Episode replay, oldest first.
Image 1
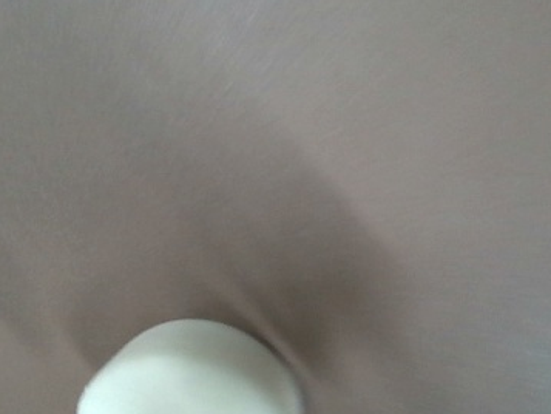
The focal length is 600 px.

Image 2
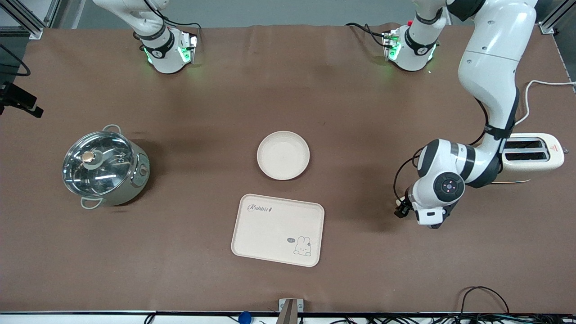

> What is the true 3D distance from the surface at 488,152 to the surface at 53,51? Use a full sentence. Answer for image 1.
Between the surface at 488,152 and the surface at 53,51, the distance is 12.7 cm.
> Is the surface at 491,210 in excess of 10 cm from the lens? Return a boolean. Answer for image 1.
True
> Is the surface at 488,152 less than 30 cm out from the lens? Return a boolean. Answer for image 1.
True
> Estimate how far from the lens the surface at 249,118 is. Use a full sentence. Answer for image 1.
The range from the camera to the surface at 249,118 is 17.1 cm.
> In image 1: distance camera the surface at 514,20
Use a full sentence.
The camera is separated from the surface at 514,20 by 16.1 cm.
